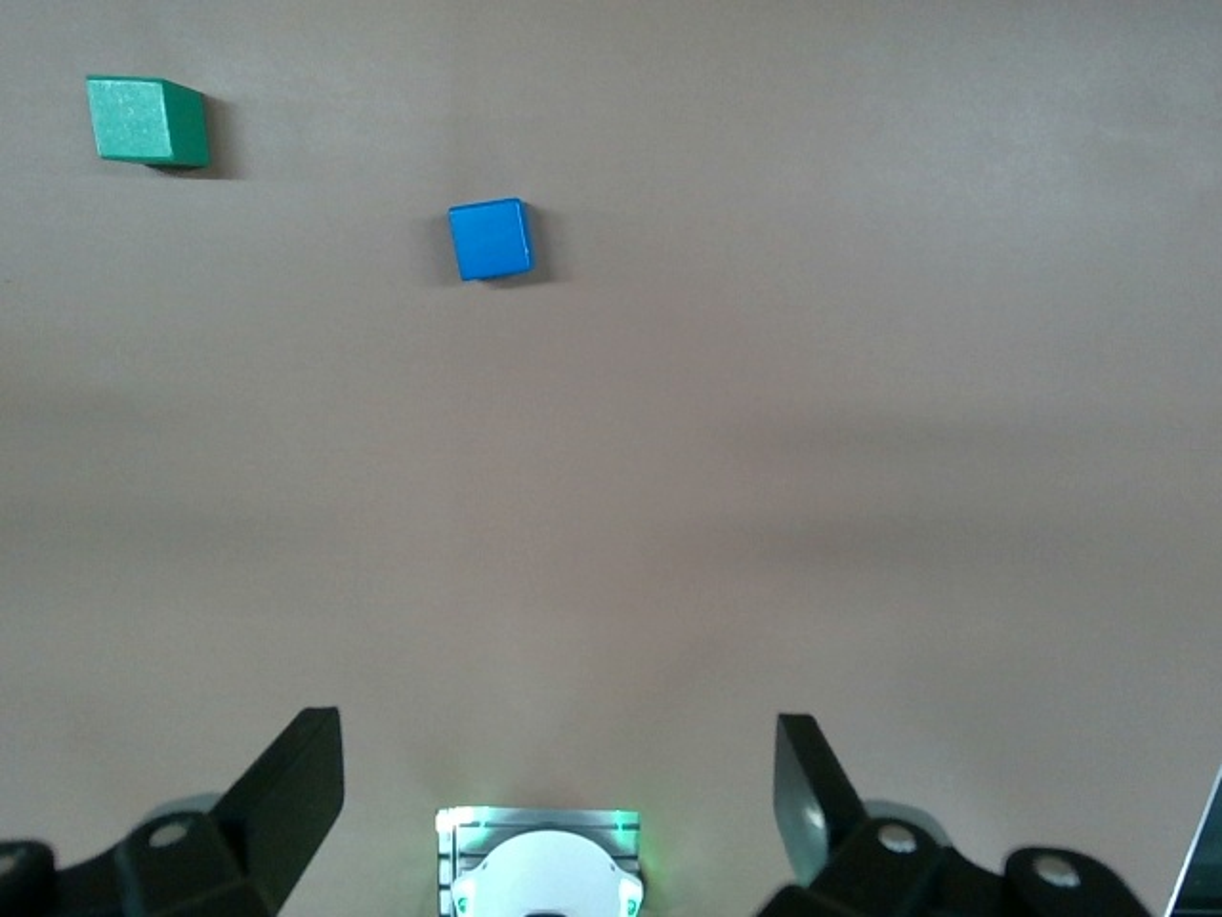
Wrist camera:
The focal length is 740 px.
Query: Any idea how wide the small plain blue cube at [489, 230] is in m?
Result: ~0.050 m
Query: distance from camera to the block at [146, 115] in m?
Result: ~0.476 m
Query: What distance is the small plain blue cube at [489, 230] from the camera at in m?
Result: ~0.508 m
